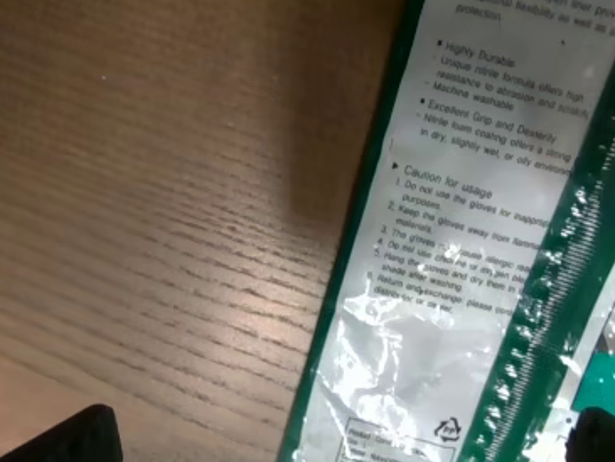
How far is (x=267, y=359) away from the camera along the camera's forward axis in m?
0.176

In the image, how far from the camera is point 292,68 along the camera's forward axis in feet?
0.512

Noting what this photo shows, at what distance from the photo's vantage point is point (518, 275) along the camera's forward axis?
5.83 inches

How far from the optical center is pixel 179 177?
0.168 metres

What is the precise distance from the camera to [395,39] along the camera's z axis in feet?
0.467

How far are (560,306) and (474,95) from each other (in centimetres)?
6.3

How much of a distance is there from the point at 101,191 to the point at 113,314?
40mm

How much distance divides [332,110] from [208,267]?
6.2cm

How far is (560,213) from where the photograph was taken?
0.466ft

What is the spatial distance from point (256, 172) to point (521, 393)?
0.101m

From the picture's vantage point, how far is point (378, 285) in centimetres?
15.6

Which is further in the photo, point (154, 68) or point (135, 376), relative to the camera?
point (135, 376)

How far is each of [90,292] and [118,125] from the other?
55 mm

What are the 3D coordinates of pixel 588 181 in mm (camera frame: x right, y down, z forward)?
(74, -13, 139)

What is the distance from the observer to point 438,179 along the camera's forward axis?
0.480 ft

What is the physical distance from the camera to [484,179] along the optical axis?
14.4 cm

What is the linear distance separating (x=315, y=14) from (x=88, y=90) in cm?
7.1

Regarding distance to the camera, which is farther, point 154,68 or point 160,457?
point 160,457

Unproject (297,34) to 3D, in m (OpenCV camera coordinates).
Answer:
(-0.003, -0.054, 0.154)

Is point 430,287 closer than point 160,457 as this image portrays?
Yes

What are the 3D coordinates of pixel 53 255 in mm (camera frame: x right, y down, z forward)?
(-81, 8, 180)
